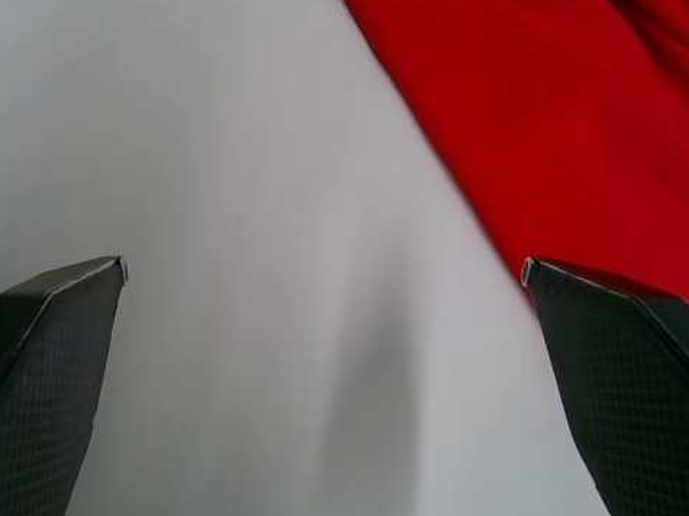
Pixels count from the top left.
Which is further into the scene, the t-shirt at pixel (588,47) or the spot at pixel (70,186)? t-shirt at pixel (588,47)
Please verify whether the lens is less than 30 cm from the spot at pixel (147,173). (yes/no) yes
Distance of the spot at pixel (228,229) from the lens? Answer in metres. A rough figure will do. 0.14
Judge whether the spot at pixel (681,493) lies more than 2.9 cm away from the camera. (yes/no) yes
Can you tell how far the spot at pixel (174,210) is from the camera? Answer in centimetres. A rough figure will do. 14
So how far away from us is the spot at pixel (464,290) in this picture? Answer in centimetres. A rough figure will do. 15
